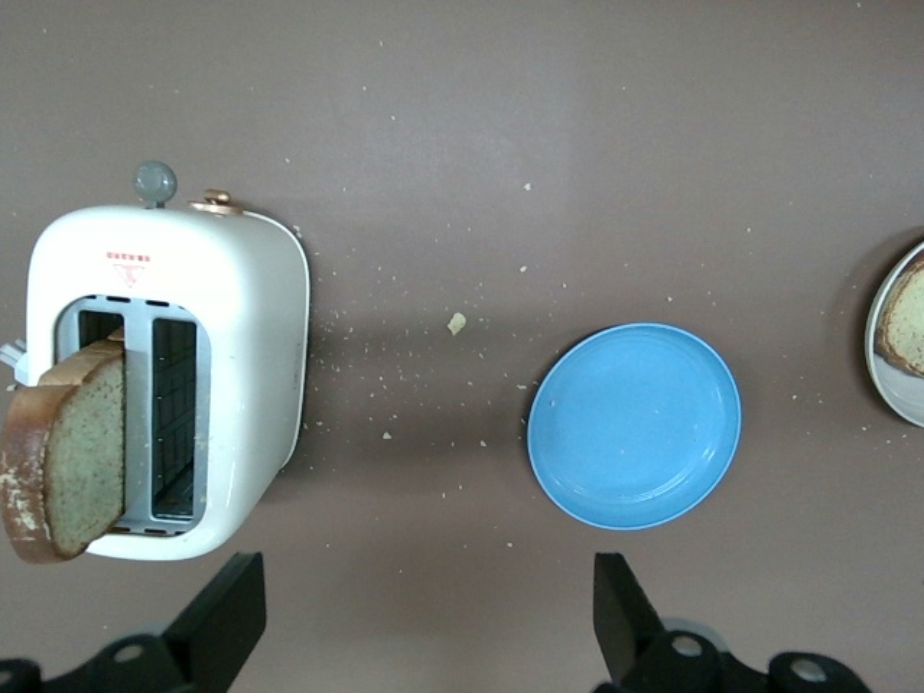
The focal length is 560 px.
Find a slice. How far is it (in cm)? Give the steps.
Location: (62, 443)
Edges: (62, 361), (62, 559)
Apparent size = 559 - 361 = 198 px
Actual size ≈ 10.3 cm
Depth = focal length × actual size / apparent size = 560 × 10.3 / 198 = 29.1 cm
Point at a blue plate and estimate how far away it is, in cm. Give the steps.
Location: (633, 432)
Edges: (529, 426), (739, 426)
Apparent size = 739 - 529 = 210 px
Actual size ≈ 19.8 cm
Depth = focal length × actual size / apparent size = 560 × 19.8 / 210 = 52.8 cm
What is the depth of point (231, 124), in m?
0.45
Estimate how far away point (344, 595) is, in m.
0.55
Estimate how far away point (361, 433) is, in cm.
51.8
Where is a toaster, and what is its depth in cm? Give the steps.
Location: (204, 285)
Edges: (137, 559), (169, 169)
Apparent size = √((169 - 137)² + (559 - 169)²) = 391 px
Actual size ≈ 24.2 cm
Depth = focal length × actual size / apparent size = 560 × 24.2 / 391 = 34.7 cm
